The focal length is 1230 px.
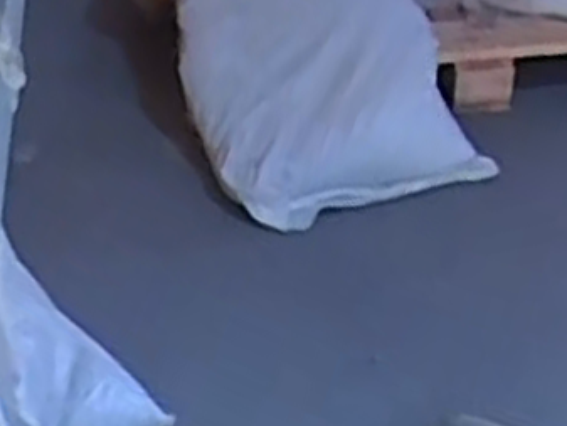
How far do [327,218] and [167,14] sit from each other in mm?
462

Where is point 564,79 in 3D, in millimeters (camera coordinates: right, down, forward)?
(476, -225, 2061)

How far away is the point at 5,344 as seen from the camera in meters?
1.42

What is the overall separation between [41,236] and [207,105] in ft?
1.09

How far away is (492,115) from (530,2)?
0.22m

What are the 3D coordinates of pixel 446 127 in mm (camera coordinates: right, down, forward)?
(258, -136, 1932)

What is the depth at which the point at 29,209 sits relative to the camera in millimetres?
1900

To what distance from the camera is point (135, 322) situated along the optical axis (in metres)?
1.95

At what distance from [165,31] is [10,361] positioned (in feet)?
2.72

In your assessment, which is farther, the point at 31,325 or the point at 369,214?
the point at 369,214

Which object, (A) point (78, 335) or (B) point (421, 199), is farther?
(B) point (421, 199)

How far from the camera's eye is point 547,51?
206.4cm

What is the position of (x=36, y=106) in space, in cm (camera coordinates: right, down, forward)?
(-36.4, -15.7, 181.7)

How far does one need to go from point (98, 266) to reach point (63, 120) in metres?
0.24

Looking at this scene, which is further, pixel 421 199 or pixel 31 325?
pixel 421 199

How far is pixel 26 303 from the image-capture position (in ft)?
4.80

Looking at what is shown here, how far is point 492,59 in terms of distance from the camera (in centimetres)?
204.6

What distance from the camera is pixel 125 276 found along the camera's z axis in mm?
1915

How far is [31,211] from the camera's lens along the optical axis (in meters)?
1.91

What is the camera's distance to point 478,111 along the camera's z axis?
203.5 centimetres

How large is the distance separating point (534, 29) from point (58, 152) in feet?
2.70
